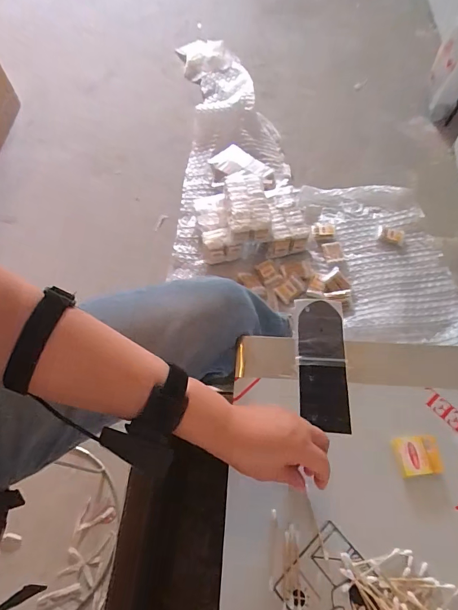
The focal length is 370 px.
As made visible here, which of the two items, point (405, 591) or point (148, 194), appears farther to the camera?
point (148, 194)

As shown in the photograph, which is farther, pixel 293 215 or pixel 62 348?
pixel 293 215

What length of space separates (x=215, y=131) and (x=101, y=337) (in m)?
1.218

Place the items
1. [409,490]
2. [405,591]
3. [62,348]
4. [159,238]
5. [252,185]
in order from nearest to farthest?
[62,348]
[405,591]
[409,490]
[252,185]
[159,238]

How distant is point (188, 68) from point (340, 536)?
175.6cm

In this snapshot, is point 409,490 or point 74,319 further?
point 409,490

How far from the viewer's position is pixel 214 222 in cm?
111.9

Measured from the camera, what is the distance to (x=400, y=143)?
57.66 inches

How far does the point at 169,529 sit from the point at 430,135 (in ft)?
5.131

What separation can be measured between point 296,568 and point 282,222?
88.6 cm

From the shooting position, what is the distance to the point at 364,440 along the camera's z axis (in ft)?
1.461

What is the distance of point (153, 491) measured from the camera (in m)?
0.755

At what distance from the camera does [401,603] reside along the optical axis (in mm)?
361

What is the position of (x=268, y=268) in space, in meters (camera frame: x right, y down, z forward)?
(0.117, -0.109, 1.102)

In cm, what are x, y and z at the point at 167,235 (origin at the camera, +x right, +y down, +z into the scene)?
(-20.1, -22.7, 121.8)

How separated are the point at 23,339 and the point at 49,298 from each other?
0.042 metres

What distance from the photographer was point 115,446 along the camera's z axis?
0.339 metres

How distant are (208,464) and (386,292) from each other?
0.665m

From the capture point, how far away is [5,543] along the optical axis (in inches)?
30.95

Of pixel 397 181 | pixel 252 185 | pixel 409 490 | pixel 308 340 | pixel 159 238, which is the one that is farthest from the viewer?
pixel 397 181

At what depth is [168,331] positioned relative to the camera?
1.632 ft

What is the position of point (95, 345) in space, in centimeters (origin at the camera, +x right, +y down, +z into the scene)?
(-12.1, 3.7, 33.7)

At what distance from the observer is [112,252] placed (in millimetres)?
1205
